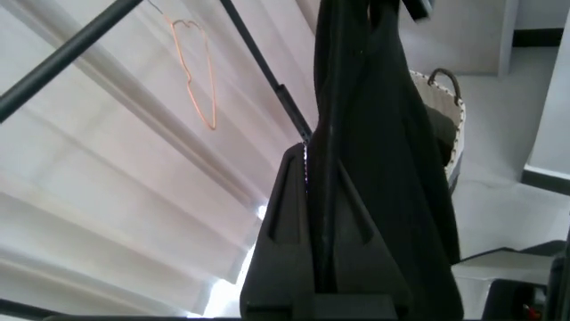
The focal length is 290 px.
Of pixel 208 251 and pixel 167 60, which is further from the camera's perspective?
pixel 208 251

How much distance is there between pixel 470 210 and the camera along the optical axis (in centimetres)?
106.0

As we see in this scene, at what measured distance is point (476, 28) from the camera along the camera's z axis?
4.269ft

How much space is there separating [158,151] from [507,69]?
1.594 m

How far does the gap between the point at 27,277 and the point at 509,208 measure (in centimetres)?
155.8

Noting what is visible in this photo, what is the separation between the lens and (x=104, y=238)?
93.3 cm

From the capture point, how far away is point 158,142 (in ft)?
3.199

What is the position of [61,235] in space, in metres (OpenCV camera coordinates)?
(-0.650, 0.212, 0.834)

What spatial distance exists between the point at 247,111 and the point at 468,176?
0.939 m

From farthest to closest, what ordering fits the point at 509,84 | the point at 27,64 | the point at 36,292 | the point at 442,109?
the point at 509,84 > the point at 442,109 > the point at 36,292 > the point at 27,64

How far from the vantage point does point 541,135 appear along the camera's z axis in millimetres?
976

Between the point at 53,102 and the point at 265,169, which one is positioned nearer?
the point at 53,102

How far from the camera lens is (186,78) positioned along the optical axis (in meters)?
0.989

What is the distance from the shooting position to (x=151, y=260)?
1073 millimetres

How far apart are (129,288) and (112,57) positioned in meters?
0.799

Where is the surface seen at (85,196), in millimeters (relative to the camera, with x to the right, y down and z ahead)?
(-593, 100, 855)

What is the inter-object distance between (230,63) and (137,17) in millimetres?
356

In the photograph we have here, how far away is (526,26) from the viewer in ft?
4.285

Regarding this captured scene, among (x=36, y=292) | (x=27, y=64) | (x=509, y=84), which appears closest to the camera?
(x=27, y=64)

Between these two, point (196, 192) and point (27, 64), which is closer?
point (27, 64)

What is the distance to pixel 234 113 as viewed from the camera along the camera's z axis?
45.83 inches

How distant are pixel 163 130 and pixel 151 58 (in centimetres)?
23.3

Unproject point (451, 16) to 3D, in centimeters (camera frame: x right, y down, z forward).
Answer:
(78.2, -67.9, 131.6)
